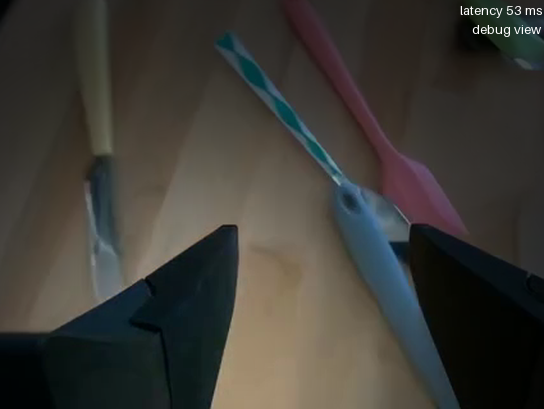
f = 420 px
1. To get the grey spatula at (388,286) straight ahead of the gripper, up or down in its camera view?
Down.
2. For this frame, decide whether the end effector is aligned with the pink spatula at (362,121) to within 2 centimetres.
No.
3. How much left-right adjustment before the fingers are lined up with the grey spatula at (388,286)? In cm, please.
Right: 4.2 centimetres.
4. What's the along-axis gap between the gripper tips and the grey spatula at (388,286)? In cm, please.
Approximately 10.2 centimetres.
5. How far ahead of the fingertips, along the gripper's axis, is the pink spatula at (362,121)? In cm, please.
Approximately 16.8 centimetres.
